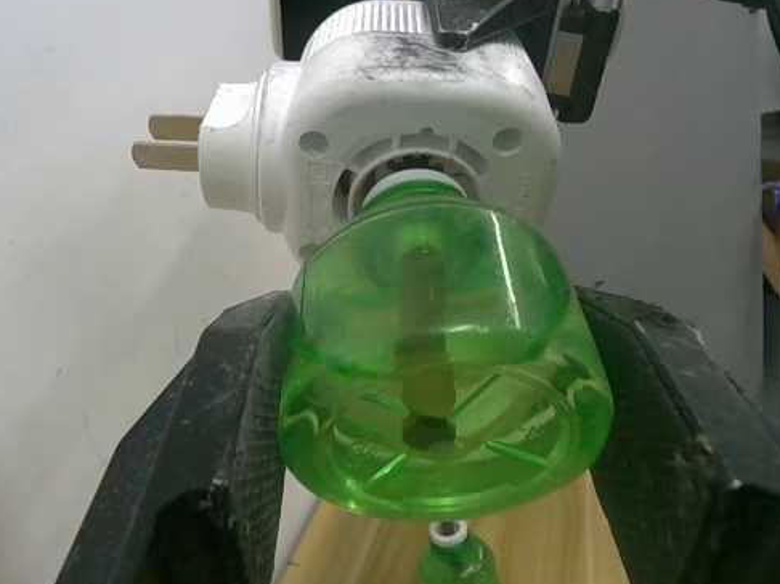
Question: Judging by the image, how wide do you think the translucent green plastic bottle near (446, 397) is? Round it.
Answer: Approximately 4 centimetres.

